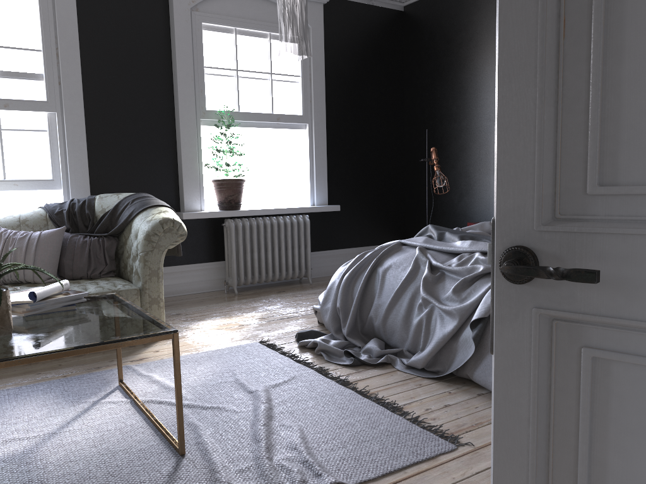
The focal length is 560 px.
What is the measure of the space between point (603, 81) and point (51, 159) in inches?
209

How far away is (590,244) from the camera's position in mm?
1043

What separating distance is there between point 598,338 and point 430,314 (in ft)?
7.94

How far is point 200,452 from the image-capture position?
2460 millimetres

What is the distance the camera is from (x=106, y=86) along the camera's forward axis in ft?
18.2

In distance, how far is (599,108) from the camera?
40.2 inches

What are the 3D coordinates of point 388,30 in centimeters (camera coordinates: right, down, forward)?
(87, -296, 742)

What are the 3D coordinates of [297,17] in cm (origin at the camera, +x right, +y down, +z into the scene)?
(-14, -126, 299)

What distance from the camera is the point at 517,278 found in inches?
44.3

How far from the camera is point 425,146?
24.3ft

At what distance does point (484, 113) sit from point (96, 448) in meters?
5.57

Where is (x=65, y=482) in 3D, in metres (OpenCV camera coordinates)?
(-1.03, 0.92, 2.23)

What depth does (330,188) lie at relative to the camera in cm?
713

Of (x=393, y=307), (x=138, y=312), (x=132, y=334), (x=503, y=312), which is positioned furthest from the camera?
(x=393, y=307)

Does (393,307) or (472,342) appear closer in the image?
(472,342)

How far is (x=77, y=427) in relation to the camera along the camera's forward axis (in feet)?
9.01

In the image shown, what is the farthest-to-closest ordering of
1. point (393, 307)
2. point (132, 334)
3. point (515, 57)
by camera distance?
point (393, 307) > point (132, 334) > point (515, 57)

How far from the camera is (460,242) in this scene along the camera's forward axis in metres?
4.03

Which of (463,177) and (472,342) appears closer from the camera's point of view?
(472,342)

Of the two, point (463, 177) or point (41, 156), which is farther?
point (463, 177)

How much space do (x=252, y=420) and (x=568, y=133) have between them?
2.17 meters

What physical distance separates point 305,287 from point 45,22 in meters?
3.68

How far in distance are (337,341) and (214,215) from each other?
2.66 metres
